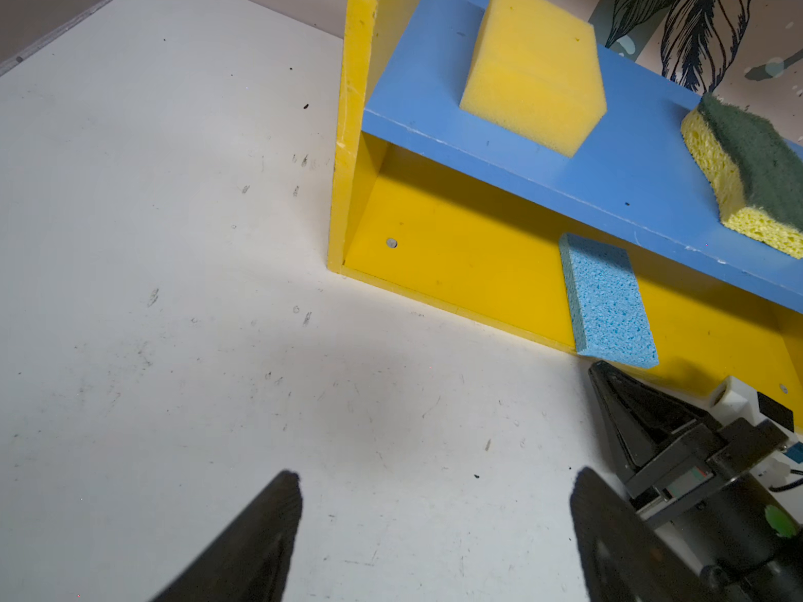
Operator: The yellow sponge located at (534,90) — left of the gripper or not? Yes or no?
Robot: no
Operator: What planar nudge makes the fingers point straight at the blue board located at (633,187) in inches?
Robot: right: 4.7 inches; up: 1.7 inches
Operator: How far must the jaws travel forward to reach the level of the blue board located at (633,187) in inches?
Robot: approx. 5.8 inches
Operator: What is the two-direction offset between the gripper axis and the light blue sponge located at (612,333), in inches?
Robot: right: 6.2 inches; down: 3.3 inches
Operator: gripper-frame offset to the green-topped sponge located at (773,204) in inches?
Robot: right: 7.7 inches; up: 1.5 inches; forward: 5.3 inches
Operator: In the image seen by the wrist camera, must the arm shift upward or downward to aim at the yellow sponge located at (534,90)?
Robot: up
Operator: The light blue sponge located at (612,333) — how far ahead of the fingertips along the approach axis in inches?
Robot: approx. 7.6 inches
